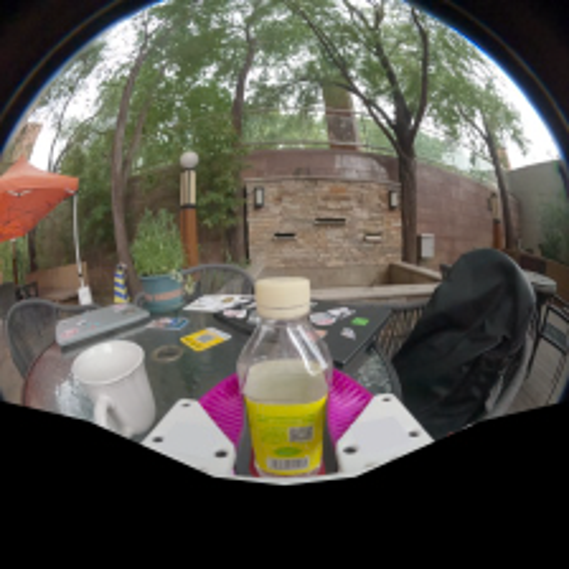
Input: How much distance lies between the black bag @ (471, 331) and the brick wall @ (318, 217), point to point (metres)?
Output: 3.233 m
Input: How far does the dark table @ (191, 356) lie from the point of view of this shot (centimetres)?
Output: 37.9 cm
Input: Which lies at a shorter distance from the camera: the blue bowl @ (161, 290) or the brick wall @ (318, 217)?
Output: the blue bowl
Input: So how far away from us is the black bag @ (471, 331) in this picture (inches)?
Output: 10.5 in
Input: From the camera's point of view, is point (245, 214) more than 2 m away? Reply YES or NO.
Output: YES
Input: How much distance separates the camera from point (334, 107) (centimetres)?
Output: 291.0 cm
